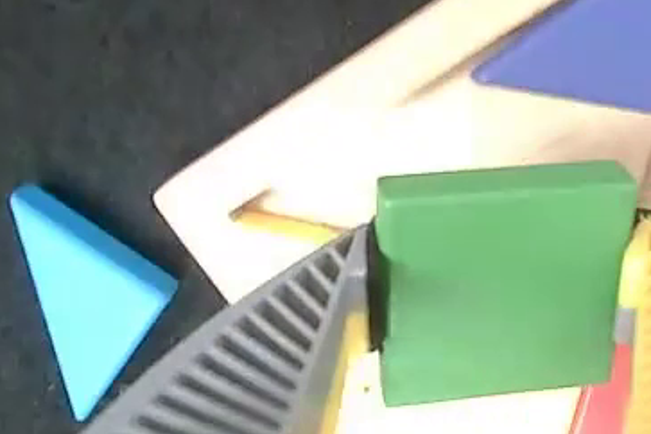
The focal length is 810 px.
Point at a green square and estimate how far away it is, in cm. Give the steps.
Pixel: (501, 257)
Endpoints: (385, 291), (618, 274)
Apparent size = sqrt((618 - 385)^2 + (291 - 274)^2) = 234 px
True size ≈ 3.6 cm
Distance = focal length * true size / apparent size = 810 * 3.6 / 234 = 12.5 cm
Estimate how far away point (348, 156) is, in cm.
14.7
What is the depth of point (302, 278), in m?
0.113
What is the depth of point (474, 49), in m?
0.139
